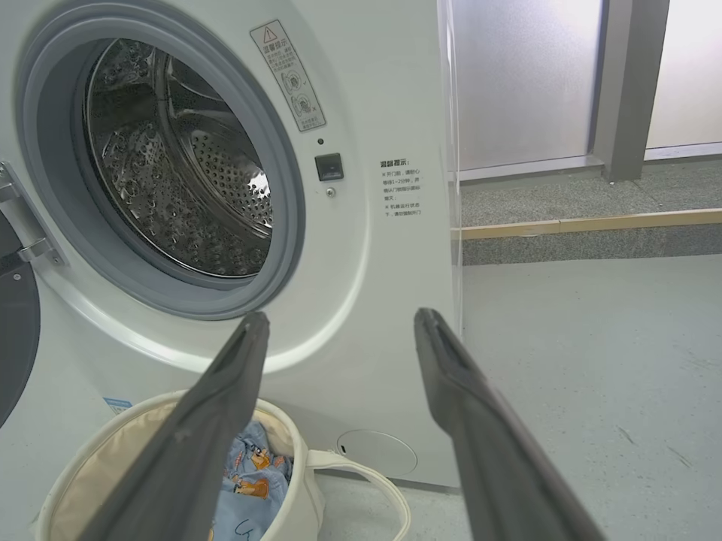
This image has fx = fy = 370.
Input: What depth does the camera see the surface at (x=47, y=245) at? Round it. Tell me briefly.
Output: I'd estimate 44 cm.
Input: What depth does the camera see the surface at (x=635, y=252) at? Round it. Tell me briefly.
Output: I'd estimate 96 cm.
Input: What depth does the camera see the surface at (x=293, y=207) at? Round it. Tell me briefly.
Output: I'd estimate 34 cm.
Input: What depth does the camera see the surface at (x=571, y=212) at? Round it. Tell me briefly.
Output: I'd estimate 96 cm.
